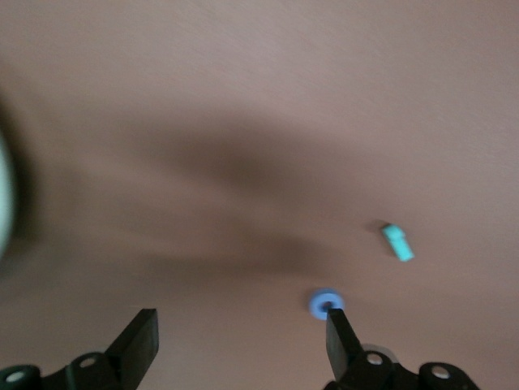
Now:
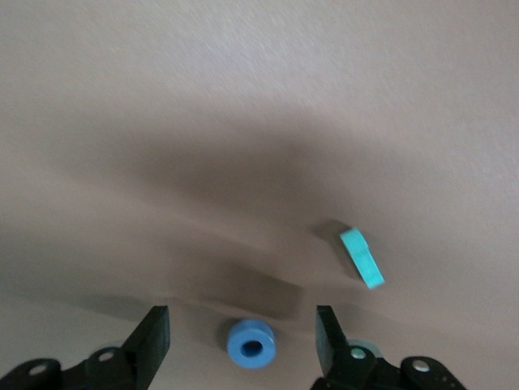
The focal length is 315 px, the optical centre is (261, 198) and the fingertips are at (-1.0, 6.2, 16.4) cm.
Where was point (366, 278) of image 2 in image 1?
[400, 255]
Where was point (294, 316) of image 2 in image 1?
[353, 284]
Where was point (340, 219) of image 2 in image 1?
[382, 219]
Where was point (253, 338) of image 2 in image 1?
[327, 300]
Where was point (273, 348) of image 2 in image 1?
[343, 305]
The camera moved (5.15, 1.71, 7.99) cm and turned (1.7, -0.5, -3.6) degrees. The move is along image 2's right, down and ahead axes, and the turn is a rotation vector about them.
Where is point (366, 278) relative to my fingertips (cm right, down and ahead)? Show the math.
In image 1: (400, 255)
Lens distortion: small
Corrected for the turn = (400, 255) rotated by (-1.7, 0.5, 3.6) degrees = (400, 274)
Disparity in x = 400 - 366 = 34 px
Pixels from centre = 400 - 261 = 139 px
Depth = (focal length * move right - pixels from centre * move ahead) / disparity = (315 * 5.15 - 139 * 7.99) / 34 = (1622.25 - 1110.61) / 34 = 511.64 / 34 = 15.0 cm
Right of the camera = (x - centre x) * depth / focal length = (366 - 261) * 15.0 / 315 = 5.0 cm
Down from the camera = (y - centre y) * depth / focal length = (278 - 198) * 15.0 / 315 = 3.8 cm
From the fingertips = (right, down, depth) - fingertips = (5.0, 3.8, 15.0) - (-1.0, 6.2, 16.4) = (6.0, -2.4, -1.4) cm
Would closing now pinch that exact spot? no
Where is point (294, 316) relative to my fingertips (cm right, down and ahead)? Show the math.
In image 1: (353, 284)
Lens distortion: small
Corrected for the turn = (353, 284) rotated by (-1.7, 0.5, 3.6) degrees = (351, 300)
Disparity in x = 351 - 294 = 57 px
Pixels from centre = 351 - 261 = 90 px
Depth = (focal length * move right - pixels from centre * move ahead) / disparity = (315 * 5.15 - 90 * 7.99) / 57 = (1622.25 - 719.1) / 57 = 903.15 / 57 = 15.8 cm
Right of the camera = (x - centre x) * depth / focal length = (294 - 261) * 15.8 / 315 = 1.7 cm
Down from the camera = (y - centre y) * depth / focal length = (316 - 198) * 15.8 / 315 = 5.9 cm
From the fingertips = (right, down, depth) - fingertips = (1.7, 5.9, 15.8) - (-1.0, 6.2, 16.4) = (2.7, -0.3, -0.6) cm
Would closing now pinch that exact spot? maybe
